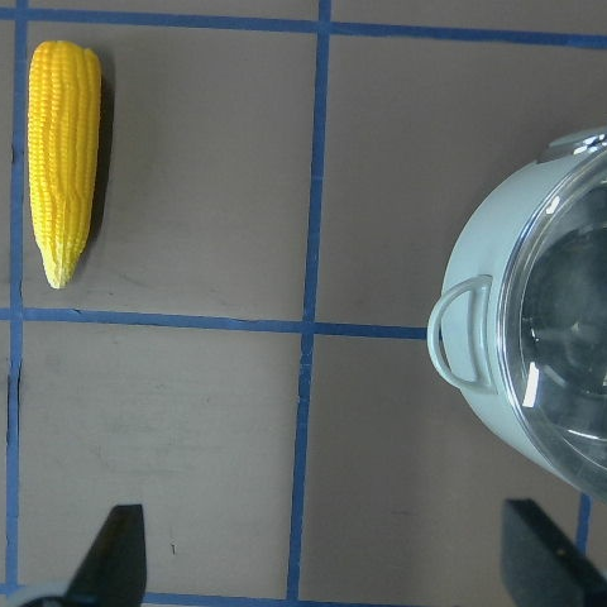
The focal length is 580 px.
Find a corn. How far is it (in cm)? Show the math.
Position in the image: (65, 70)
Endpoints: (57, 287), (66, 42)
Apparent size = √((66 - 57)² + (287 - 42)²) = 245 px
Physical size ≈ 18.3 cm
Distance = focal length · physical size / apparent size = 580 · 18.3 / 245 = 43.3 cm
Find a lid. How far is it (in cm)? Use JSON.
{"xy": [586, 329], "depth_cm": 43.1}
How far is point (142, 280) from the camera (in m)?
0.479
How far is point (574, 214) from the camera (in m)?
0.399
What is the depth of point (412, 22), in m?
0.459
